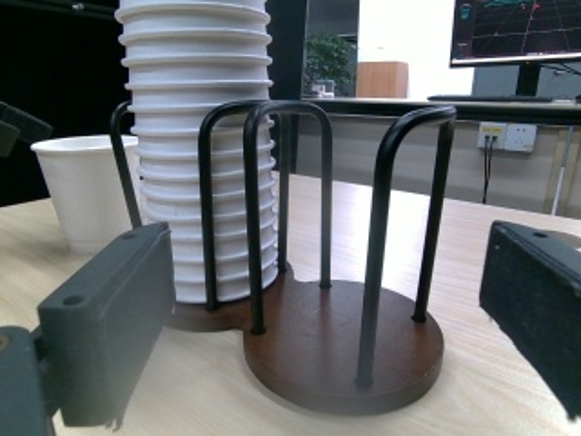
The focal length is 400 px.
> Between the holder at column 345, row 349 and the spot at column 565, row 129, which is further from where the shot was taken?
The spot at column 565, row 129
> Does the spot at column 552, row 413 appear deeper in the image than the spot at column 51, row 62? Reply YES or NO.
NO
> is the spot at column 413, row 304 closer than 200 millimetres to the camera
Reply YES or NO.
NO
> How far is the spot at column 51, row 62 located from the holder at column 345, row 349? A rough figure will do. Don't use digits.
One thousand two hundred sixty-four millimetres
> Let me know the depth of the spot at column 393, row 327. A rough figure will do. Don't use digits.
Two hundred fourteen millimetres
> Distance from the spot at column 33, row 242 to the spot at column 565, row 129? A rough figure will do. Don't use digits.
One thousand four hundred fifty-six millimetres
